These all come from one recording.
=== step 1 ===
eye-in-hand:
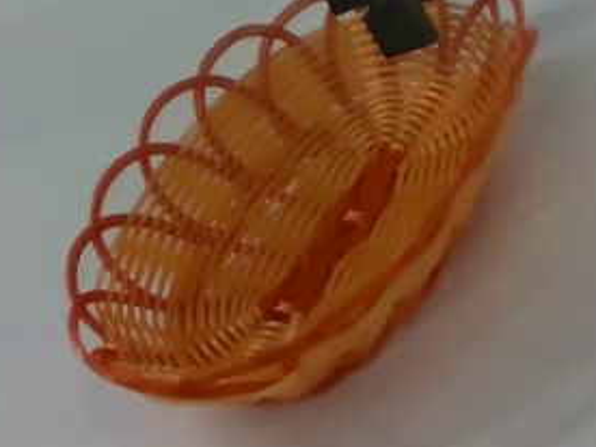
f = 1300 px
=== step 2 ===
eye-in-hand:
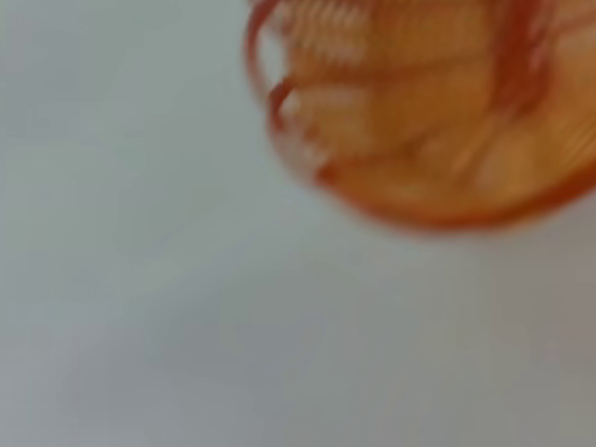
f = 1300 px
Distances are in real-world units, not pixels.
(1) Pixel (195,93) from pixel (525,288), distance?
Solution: About 0.184 meters.
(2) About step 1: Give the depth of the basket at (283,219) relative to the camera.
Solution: About 0.417 meters.
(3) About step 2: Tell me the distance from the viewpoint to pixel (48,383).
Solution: About 0.413 meters.
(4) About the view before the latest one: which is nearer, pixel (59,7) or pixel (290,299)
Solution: Pixel (290,299).
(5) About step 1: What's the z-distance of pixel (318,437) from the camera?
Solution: About 0.356 meters.
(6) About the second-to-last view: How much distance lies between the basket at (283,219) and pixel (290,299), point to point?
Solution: About 0.031 meters.
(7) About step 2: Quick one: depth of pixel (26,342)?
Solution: About 0.432 meters.
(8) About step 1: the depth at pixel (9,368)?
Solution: About 0.427 meters.
